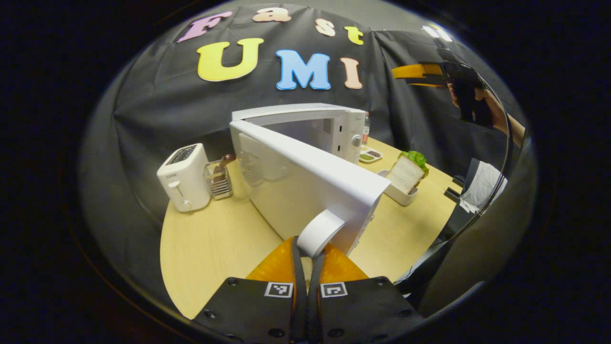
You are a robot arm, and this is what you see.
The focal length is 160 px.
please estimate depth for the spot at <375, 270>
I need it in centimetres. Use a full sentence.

Measured from the camera, the spot at <375, 270> is 24.4 cm away.

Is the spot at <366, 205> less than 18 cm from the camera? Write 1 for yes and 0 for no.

1

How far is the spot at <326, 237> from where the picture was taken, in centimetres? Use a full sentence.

The z-distance from the camera to the spot at <326, 237> is 10.9 cm.

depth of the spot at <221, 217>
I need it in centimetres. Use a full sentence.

The distance from the camera to the spot at <221, 217> is 37.3 cm.

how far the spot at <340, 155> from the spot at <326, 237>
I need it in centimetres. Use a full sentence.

Taking depth into account, the spot at <340, 155> and the spot at <326, 237> are 49.7 cm apart.

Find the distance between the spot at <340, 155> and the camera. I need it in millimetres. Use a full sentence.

The z-distance from the camera to the spot at <340, 155> is 570 mm.

